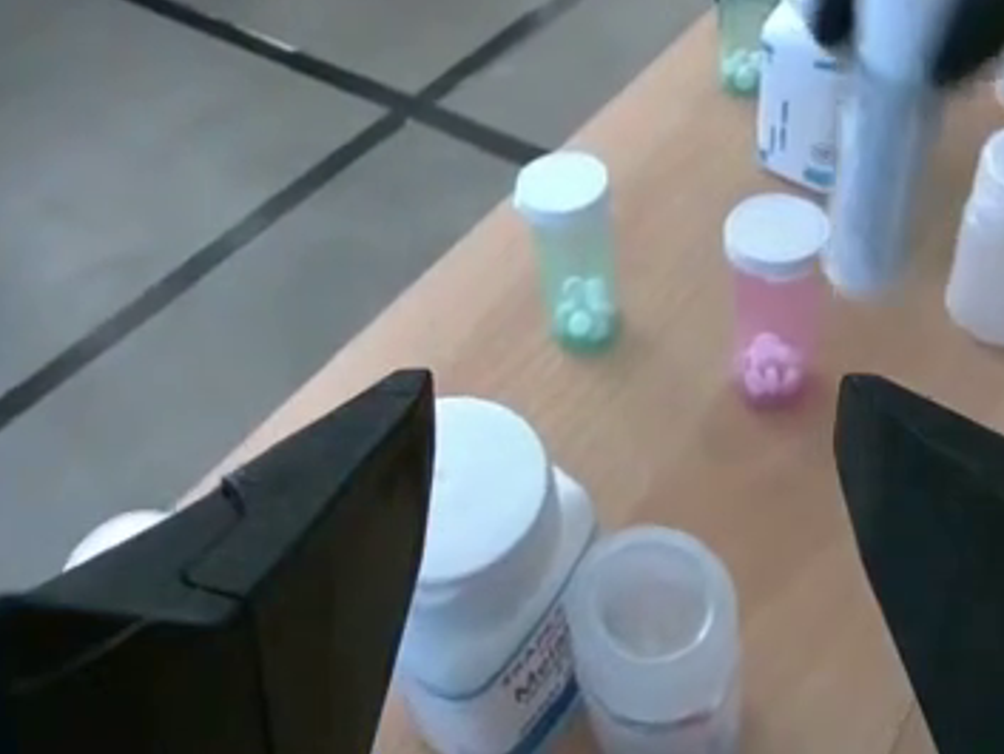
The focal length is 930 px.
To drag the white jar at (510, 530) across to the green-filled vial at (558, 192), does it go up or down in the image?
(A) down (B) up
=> B
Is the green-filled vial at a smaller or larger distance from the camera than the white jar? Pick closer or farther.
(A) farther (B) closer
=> A
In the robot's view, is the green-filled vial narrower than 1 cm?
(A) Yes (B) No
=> B
